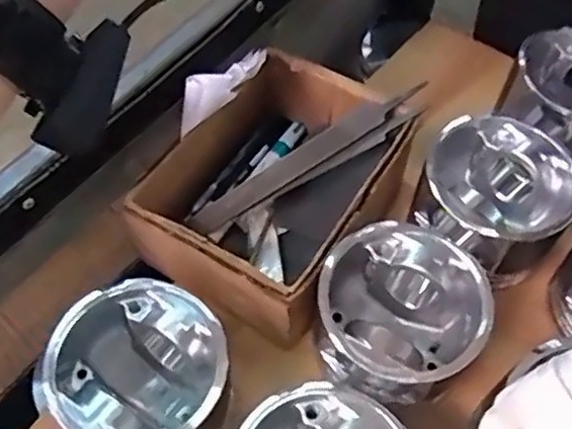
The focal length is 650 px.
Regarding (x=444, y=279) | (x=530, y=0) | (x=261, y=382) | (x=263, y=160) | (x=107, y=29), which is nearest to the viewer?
(x=107, y=29)

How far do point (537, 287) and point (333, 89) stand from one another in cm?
23.4

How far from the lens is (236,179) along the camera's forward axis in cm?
56.5

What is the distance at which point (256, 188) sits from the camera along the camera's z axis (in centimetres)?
51.7

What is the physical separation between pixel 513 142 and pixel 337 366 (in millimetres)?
222

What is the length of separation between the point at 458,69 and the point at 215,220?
1.104 feet

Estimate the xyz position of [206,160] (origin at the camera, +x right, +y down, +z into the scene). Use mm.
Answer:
(-68, -46, 551)

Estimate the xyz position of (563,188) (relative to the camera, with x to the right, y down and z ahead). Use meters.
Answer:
(0.210, -0.020, 0.495)

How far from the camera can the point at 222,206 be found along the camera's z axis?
0.520m

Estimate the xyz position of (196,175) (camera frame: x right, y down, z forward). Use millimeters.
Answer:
(-76, -33, 550)

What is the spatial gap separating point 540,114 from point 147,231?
34.6 cm

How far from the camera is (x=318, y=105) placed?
22.67 inches

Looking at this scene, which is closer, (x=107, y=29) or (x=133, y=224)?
(x=107, y=29)

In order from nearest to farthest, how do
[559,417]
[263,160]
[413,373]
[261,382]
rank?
[559,417], [413,373], [261,382], [263,160]

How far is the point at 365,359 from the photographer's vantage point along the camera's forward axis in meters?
0.416

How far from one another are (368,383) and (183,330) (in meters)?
0.129

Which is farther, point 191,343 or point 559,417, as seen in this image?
point 191,343

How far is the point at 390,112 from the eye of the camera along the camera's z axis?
512 millimetres

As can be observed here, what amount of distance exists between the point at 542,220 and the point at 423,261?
0.122m

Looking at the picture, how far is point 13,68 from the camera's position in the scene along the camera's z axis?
0.289m

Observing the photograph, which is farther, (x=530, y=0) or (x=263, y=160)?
(x=530, y=0)

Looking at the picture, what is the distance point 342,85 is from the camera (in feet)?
1.758

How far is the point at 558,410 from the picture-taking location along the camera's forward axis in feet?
1.216
